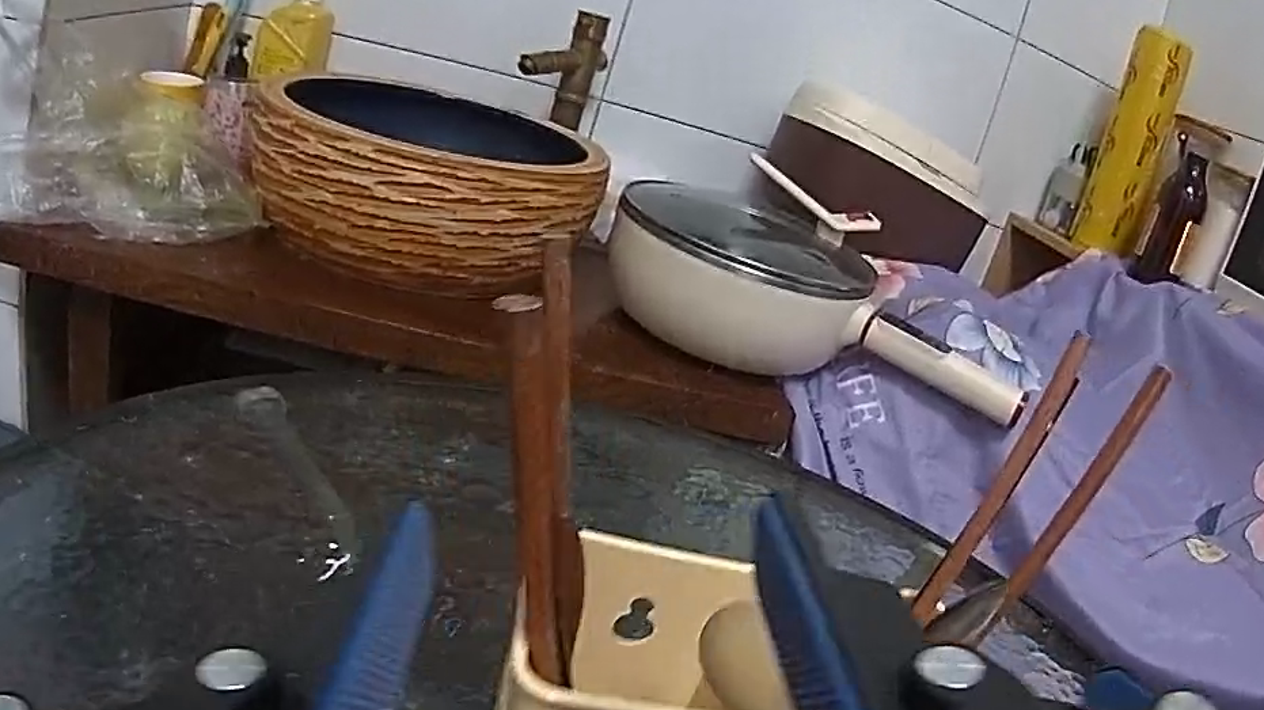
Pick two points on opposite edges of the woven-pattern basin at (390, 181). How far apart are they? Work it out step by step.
Real size ≈ 33.9 cm
Opposite edges: (250, 147), (584, 230)
Size in the image = √((584 - 250)² + (230 - 147)²) = 344 px
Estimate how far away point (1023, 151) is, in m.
1.213
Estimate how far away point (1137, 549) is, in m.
0.661
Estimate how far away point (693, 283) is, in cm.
76.5
